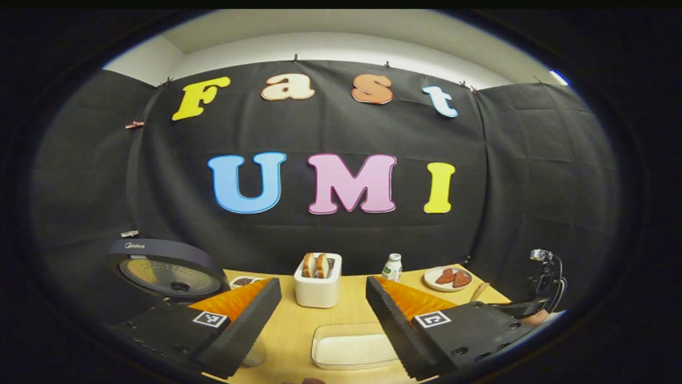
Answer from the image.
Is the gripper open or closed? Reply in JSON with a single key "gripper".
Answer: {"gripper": "open"}
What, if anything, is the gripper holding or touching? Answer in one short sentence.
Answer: The gripper doesn't appear to be holding anything.
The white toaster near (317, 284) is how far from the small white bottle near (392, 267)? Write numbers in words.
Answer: Twenty-five centimetres.
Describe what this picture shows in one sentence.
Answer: A fisheye view shows two gripper jaws over a wooden table with a white toaster holding bread, a small bottle, a plate of reddish-brown food and a clear tray, in front of a black curtain with colourful letters reading "Fast UMI".
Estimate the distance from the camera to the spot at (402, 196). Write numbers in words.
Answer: Eighty-two centimetres.
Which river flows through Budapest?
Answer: The Danube
